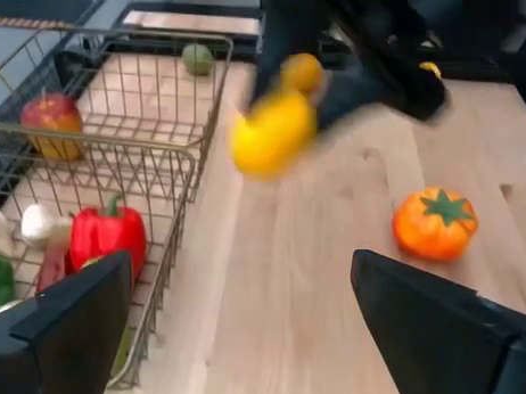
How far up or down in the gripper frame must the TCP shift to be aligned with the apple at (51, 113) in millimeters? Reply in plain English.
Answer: 10 mm up.
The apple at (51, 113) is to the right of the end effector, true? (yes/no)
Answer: no
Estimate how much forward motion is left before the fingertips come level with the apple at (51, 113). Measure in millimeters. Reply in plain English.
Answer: About 377 mm along the axis.
